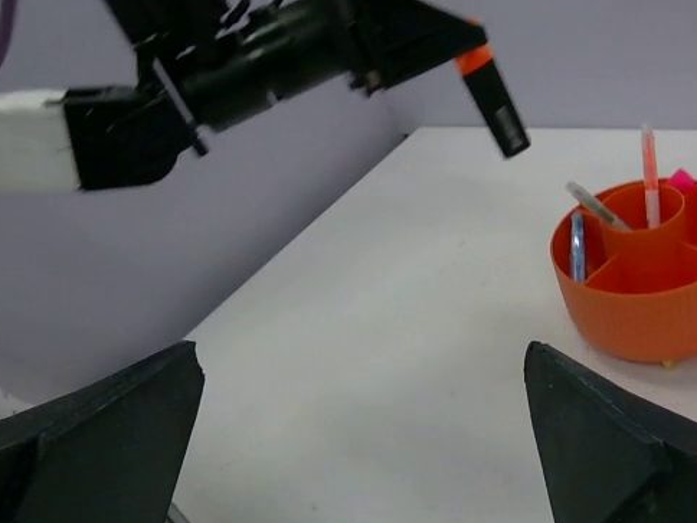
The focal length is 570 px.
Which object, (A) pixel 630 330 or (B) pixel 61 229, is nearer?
(A) pixel 630 330

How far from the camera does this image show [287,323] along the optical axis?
721 millimetres

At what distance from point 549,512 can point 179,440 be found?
346 millimetres

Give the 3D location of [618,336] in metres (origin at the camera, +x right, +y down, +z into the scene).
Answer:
(0.211, 0.058, 0.427)

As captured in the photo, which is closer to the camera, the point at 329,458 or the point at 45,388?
the point at 329,458

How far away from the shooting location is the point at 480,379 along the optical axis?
1.695ft

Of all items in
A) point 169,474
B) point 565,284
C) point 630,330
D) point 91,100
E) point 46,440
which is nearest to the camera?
point 46,440

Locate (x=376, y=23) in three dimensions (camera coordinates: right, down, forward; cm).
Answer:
(1.9, -15.6, 37.6)

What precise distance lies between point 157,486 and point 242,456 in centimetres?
48.2

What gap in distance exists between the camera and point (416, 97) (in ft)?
3.232

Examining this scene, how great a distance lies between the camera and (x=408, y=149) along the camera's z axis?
3.182 ft

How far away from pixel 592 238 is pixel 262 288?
0.480 metres

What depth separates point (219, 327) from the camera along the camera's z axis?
0.785 metres

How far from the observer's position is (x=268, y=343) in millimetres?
707

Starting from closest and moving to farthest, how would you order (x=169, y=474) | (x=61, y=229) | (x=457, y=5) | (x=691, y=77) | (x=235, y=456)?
(x=169, y=474), (x=235, y=456), (x=691, y=77), (x=61, y=229), (x=457, y=5)

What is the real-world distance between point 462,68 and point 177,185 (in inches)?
20.71

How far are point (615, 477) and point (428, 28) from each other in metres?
0.352

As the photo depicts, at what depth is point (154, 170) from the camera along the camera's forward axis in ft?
1.241

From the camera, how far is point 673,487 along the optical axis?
0.069 meters

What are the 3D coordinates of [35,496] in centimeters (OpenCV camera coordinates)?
(-4.5, 3.4, 8.1)

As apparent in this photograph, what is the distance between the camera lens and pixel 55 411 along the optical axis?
9.7cm

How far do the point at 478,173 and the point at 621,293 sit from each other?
1.306ft

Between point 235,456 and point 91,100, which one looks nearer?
point 91,100
